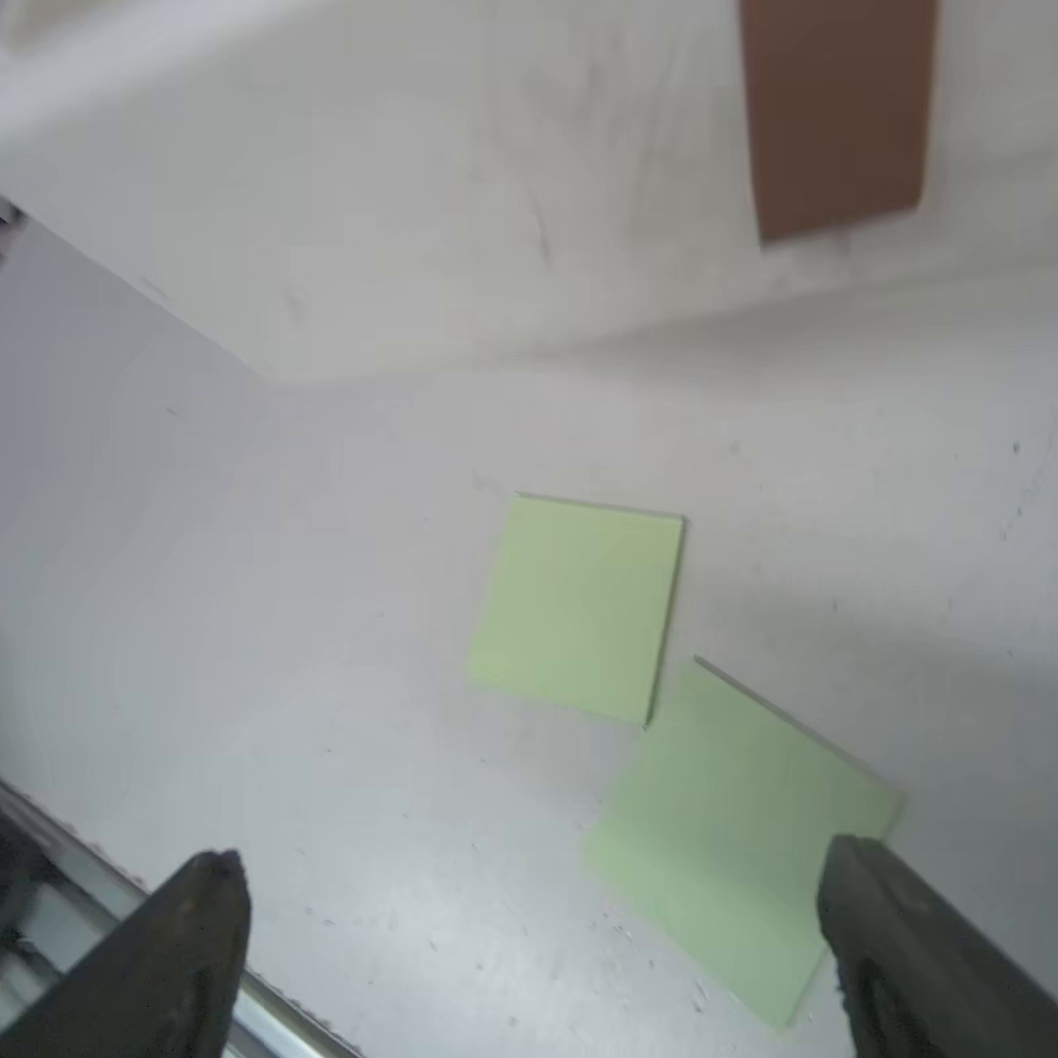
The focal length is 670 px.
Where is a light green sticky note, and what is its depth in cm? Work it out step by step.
Location: (730, 807)
Edges: (671, 937), (805, 732)
Apparent span = √((805 − 671)² + (937 − 732)²) = 245 px
Actual span ≈ 7.7 cm
Depth = focal length × actual span ÷ apparent span = 670 × 7.7 ÷ 245 = 21.1 cm
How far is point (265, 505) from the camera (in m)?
0.353
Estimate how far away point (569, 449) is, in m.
0.298
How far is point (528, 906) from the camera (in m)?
0.240
